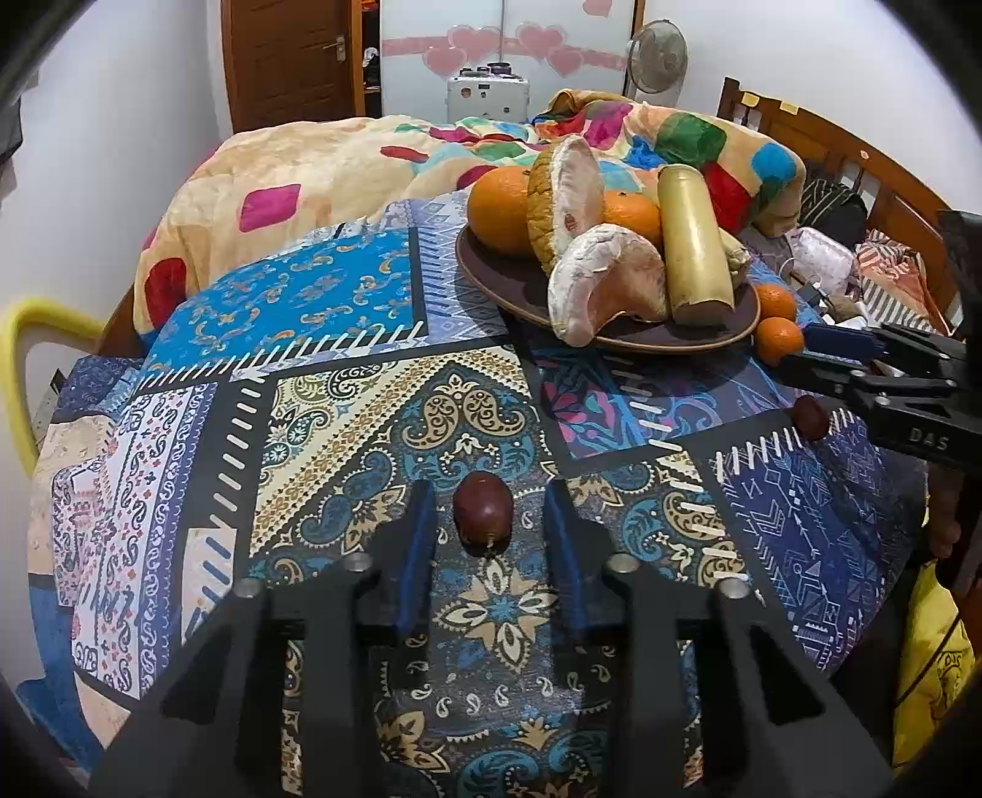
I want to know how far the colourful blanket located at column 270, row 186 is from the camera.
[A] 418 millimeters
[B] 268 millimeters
A
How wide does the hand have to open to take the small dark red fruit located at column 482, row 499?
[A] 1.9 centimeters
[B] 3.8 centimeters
A
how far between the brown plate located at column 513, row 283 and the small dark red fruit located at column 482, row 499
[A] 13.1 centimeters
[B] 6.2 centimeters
A
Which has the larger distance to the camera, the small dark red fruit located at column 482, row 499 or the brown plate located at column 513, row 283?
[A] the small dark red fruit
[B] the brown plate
B
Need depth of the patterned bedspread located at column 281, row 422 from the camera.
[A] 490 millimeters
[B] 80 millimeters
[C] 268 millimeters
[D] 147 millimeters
D
